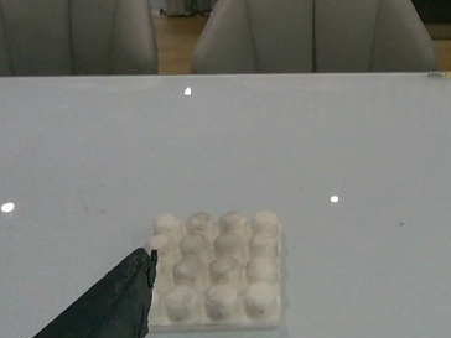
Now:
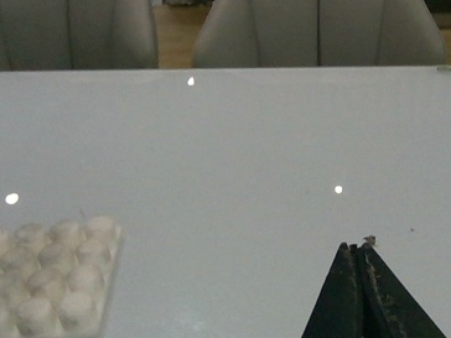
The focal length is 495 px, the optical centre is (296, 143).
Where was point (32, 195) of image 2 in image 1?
[36, 193]
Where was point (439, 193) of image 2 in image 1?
[429, 192]
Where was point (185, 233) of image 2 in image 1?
[185, 228]
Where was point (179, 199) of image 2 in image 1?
[179, 198]
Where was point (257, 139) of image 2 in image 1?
[254, 141]
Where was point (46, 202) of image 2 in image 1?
[50, 200]
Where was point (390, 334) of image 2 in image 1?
on the gripper
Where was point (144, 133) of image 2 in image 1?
[144, 135]
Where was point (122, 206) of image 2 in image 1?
[124, 203]
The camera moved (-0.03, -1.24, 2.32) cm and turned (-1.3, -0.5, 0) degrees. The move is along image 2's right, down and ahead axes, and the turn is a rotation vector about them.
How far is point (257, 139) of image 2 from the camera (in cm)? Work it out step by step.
In image 1: (254, 141)
Lens distortion: small
With the camera's turn undone = (254, 141) rotated by (1.3, 0.5, 0) degrees = (258, 130)
Disparity in y = 130 - 139 = -9 px, too small to triangulate
Estimated depth ≈ 66.0 cm
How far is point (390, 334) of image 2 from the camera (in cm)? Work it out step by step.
In image 1: it moves with the camera, so can't triangulate
Estimated depth ≈ 7.3 cm
